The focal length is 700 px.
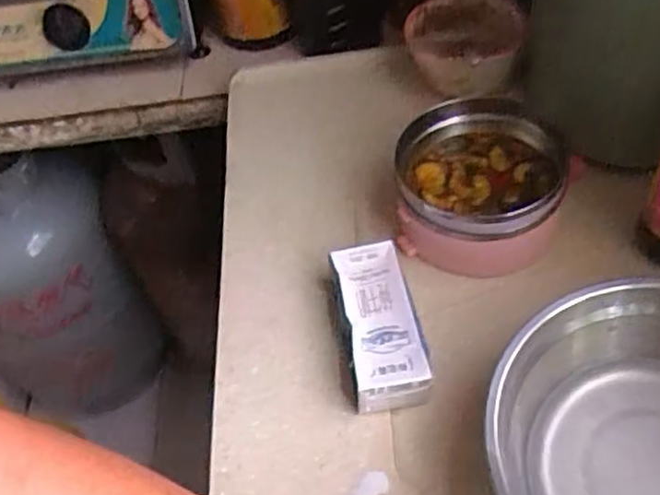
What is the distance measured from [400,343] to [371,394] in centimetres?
4.6

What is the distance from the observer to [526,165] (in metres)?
0.59

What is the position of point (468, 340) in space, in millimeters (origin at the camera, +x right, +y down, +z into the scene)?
(111, 74, 553)

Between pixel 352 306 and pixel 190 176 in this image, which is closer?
pixel 352 306

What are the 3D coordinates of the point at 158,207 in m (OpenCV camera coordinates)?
(-0.265, -0.062, 1.117)

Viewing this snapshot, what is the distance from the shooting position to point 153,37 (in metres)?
0.87

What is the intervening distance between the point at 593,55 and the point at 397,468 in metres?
0.42

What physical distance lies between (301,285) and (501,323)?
0.17 m

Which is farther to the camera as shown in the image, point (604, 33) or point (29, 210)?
point (29, 210)

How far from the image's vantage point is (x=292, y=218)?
25.90 inches

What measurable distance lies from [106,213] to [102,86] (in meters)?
0.29

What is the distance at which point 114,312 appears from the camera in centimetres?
122.3

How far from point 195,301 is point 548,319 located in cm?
82.8

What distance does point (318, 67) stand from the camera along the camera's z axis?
0.78m

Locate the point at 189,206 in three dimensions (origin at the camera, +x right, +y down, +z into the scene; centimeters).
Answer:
(-21.5, -6.3, 110.6)

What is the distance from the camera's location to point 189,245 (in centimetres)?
115.3

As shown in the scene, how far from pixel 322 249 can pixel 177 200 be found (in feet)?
1.76

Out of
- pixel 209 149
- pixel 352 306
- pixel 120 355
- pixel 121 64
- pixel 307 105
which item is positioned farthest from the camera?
pixel 120 355

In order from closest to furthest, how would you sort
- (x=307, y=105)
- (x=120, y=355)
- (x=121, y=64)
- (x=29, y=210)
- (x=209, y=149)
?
(x=307, y=105), (x=121, y=64), (x=209, y=149), (x=29, y=210), (x=120, y=355)

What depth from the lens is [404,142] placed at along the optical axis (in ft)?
1.94

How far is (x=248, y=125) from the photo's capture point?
0.76m

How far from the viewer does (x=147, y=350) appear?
4.076 feet

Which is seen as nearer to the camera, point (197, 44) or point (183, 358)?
point (197, 44)
